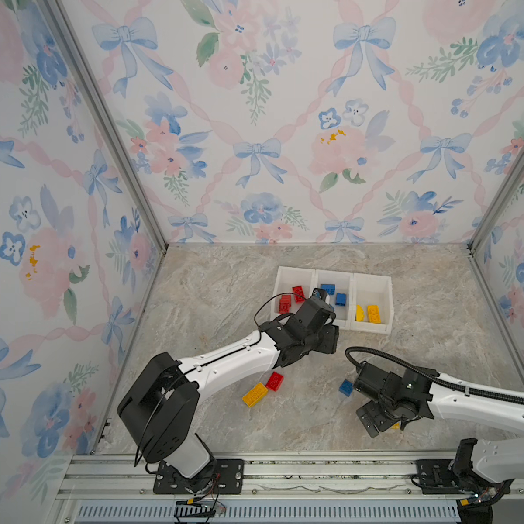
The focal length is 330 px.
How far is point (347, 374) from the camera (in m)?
0.92
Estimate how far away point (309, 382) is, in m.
0.90
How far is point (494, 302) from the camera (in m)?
1.13
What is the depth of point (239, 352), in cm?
53.9
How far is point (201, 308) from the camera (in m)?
1.06
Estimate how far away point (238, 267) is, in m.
1.17
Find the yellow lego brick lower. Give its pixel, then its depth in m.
(258, 392), 0.867 m
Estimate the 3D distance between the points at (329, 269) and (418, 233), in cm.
37.7
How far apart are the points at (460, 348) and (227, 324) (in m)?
0.71
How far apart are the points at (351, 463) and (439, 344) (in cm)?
42.8
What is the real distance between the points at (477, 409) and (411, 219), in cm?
81.6
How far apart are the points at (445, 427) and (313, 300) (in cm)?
50.6
